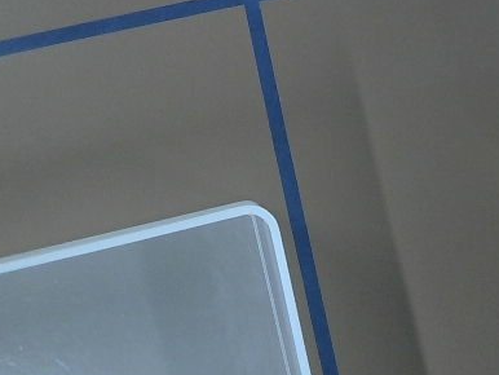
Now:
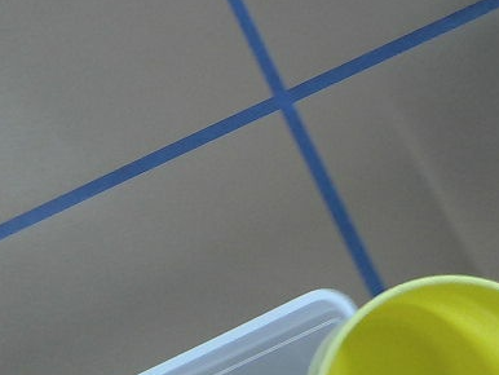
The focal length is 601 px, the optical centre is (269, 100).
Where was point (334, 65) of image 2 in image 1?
out of view
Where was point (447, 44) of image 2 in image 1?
out of view
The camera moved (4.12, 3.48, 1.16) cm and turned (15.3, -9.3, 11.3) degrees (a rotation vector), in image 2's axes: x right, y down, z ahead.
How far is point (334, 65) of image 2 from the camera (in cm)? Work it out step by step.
Match in image 1: out of view, so can't triangulate
Estimated depth ≈ 38.6 cm
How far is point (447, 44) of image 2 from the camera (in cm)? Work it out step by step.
Match in image 1: out of view, so can't triangulate
Estimated depth ≈ 37.9 cm
